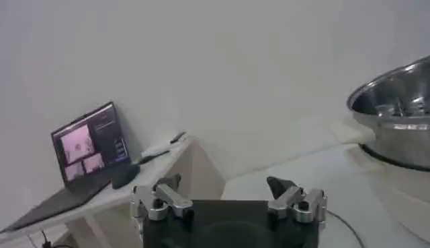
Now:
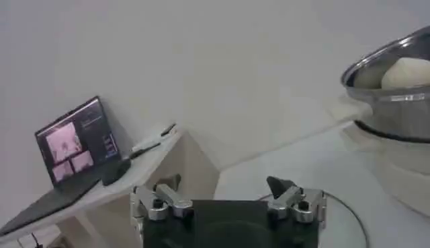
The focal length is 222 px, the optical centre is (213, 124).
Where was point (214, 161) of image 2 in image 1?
[220, 171]
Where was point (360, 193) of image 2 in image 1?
[363, 214]
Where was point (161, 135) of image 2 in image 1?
[170, 143]
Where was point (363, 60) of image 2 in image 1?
[369, 84]
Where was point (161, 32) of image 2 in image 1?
[176, 44]
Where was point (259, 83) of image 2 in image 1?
[269, 97]
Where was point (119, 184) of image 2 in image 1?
[128, 188]
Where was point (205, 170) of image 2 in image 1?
[211, 180]
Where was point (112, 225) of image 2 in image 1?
[117, 227]
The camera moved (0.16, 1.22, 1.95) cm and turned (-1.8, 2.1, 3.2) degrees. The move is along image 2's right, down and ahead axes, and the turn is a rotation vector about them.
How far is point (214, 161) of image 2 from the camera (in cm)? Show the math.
Match in image 1: (220, 171)
Lens distortion: small
Corrected for the turn = (220, 171) rotated by (1.8, -2.1, -3.2) degrees = (214, 163)
Disparity in y = 163 − 161 = 2 px, too small to triangulate
Depth by eye ≈ 83.3 cm
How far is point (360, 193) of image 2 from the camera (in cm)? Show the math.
Match in image 1: (363, 214)
Lens distortion: small
Corrected for the turn = (363, 214) rotated by (1.8, -2.1, -3.2) degrees = (354, 196)
Disparity in x = 354 − 360 = -6 px, too small to triangulate
Depth by eye ≈ 43.0 cm
